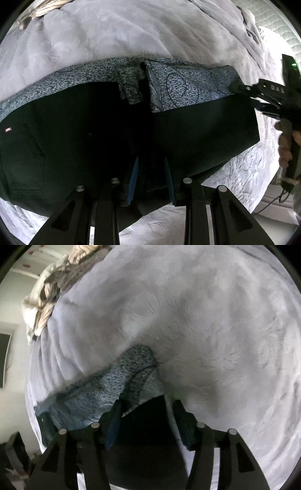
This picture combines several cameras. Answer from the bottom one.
The z-distance from the camera to the spot at pixel <144, 286> is 13.8 cm.
The grey blanket at <207, 320> lies at roughly 10.5 cm from the camera.
The spot at pixel <60, 303> sits 31.8 cm from the camera.
The camera depth at the spot at pixel <229, 358> is 9.6 cm.
The spot at pixel <57, 377> appears at a camera distance of 22.8 cm.
Along the camera's viewing axis, the spot at pixel <179, 345> is 11.8 cm out.
The camera depth at the spot at pixel <230, 398> is 9.4 cm.
